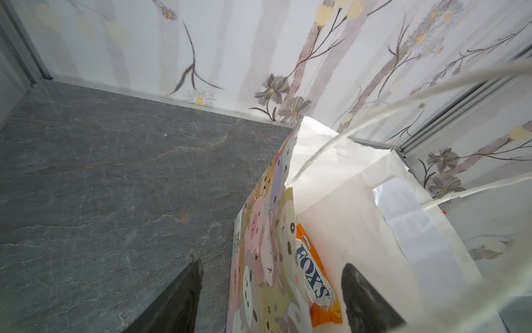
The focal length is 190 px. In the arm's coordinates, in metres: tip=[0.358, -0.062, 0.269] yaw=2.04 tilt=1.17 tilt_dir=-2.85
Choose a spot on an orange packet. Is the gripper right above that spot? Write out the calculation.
Orange packet: at (325, 312)
Going straight down, the gripper lands at: (206, 306)
Gap right in the picture ≈ 0.153 m
Gap up in the picture ≈ -0.010 m
Picture right, in the arm's axes = (cos(yaw), sin(yaw)) = (cos(2.04), sin(2.04)) = (-0.452, 0.892)
Picture up, in the arm's axes = (-sin(yaw), cos(yaw)) = (-0.892, -0.452)
Move = gap right × picture right + gap up × picture up = 0.153 × (-0.452, 0.892) + (-0.010) × (-0.892, -0.452) = (-0.060, 0.141) m
New position = tip + move = (0.358, -0.062) + (-0.060, 0.141) = (0.298, 0.079) m
Distance to move = √((-0.060)² + 0.141²) = 0.153 m
Lined up (within 0.02 m)? 0.153 ≥ 0.02, so no
